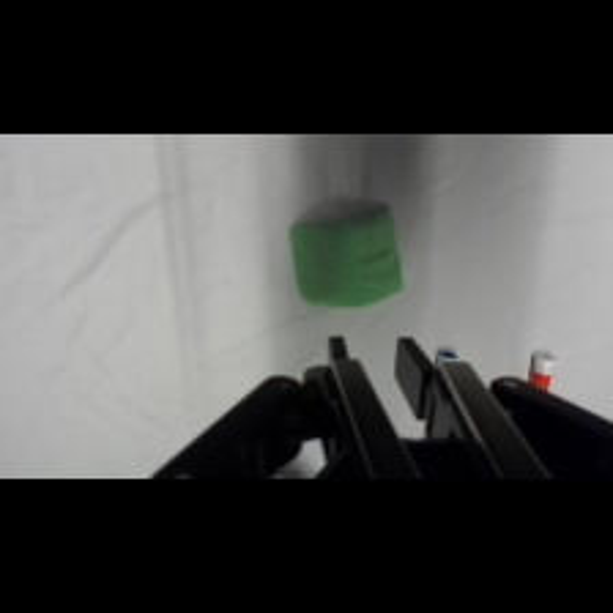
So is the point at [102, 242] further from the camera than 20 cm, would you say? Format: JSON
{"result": true}
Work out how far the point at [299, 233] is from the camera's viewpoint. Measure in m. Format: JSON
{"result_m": 0.310}
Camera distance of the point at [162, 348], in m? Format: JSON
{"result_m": 0.361}
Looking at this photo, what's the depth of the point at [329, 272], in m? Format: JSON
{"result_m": 0.306}
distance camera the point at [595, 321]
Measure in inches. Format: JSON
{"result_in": 13.1}
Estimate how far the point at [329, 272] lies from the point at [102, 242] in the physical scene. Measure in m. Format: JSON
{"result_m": 0.232}
